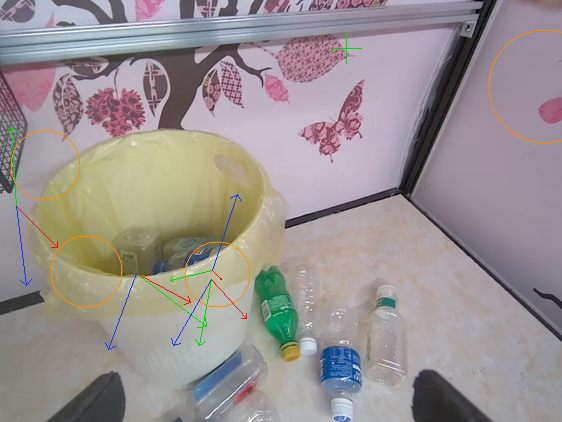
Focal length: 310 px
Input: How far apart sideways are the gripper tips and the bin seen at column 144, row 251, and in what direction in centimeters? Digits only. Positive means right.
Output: -18.6
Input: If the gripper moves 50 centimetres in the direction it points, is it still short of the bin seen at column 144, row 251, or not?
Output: nope
